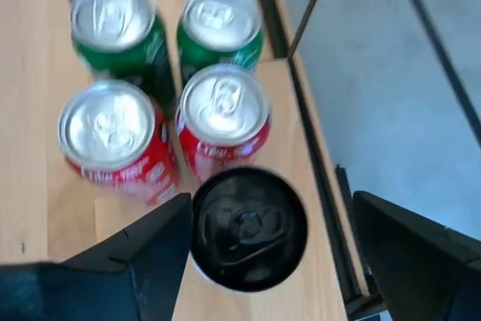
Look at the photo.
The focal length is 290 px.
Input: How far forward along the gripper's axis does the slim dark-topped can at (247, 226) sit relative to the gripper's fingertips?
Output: 0.010 metres
